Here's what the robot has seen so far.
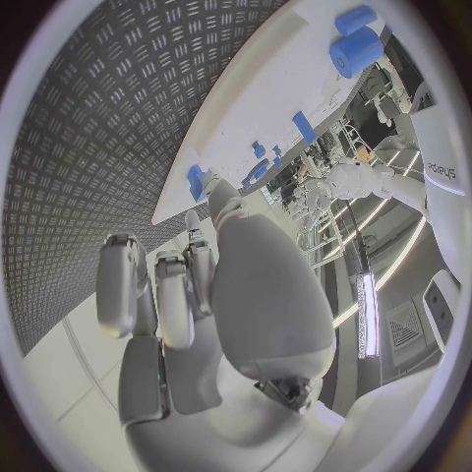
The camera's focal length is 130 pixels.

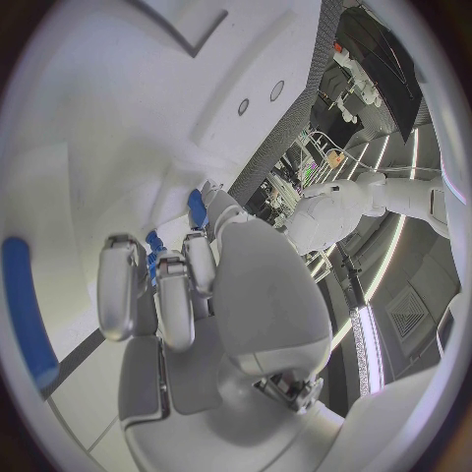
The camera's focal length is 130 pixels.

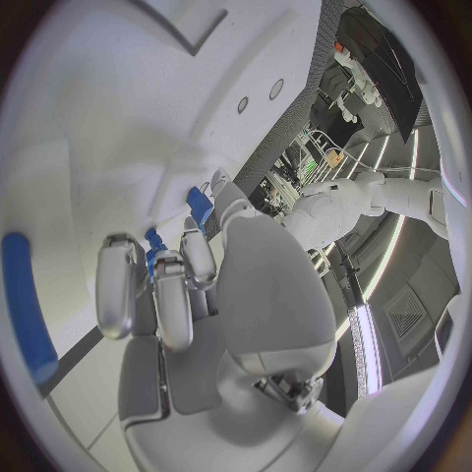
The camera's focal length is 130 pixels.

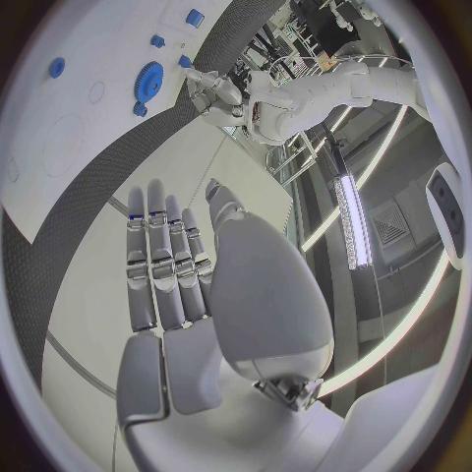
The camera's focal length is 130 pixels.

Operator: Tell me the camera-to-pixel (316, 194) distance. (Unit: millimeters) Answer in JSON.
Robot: {"value_mm": 2596}
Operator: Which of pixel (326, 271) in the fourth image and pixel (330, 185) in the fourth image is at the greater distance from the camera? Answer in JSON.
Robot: {"value": "pixel (330, 185) in the fourth image"}
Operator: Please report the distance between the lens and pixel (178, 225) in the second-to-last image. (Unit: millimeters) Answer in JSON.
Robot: {"value_mm": 178}
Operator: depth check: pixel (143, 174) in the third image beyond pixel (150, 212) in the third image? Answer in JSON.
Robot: {"value": false}
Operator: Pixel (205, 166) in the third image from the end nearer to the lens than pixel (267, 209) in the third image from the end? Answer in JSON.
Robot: {"value": true}
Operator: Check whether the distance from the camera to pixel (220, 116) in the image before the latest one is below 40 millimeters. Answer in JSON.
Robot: {"value": false}
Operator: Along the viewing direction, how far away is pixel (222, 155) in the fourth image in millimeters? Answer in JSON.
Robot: {"value_mm": 1205}
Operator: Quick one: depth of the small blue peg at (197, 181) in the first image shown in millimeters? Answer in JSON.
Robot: {"value_mm": 124}
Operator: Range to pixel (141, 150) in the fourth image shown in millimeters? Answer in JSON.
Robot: {"value_mm": 278}
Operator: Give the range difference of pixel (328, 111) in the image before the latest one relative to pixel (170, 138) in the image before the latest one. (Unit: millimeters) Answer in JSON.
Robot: {"value_mm": 1897}
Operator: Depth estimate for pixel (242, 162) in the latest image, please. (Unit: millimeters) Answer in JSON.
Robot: {"value_mm": 1264}
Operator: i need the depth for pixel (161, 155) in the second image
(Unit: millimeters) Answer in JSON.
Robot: {"value_mm": 73}
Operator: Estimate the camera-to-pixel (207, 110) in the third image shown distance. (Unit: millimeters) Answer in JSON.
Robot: {"value_mm": 74}
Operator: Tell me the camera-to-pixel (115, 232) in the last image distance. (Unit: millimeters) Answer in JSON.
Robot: {"value_mm": 790}
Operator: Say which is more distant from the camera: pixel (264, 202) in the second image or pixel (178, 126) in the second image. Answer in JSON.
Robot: {"value": "pixel (264, 202) in the second image"}
